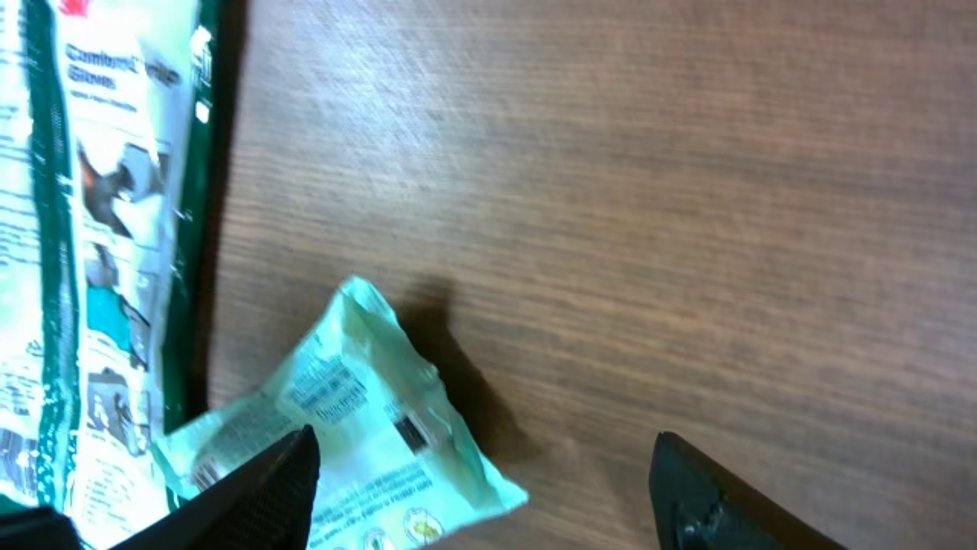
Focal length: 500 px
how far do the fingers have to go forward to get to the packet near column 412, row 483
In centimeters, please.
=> About 3.0 cm, forward only.
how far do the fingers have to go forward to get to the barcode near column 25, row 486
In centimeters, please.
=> About 9.5 cm, forward only.
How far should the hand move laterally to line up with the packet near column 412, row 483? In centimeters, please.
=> Roughly 2.0 cm to the left.
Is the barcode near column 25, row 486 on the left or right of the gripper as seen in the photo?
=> Left, no doubt.
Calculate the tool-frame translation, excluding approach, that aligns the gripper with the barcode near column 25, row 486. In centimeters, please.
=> It's 21.6 cm to the left and 11.6 cm down in the gripper's frame.
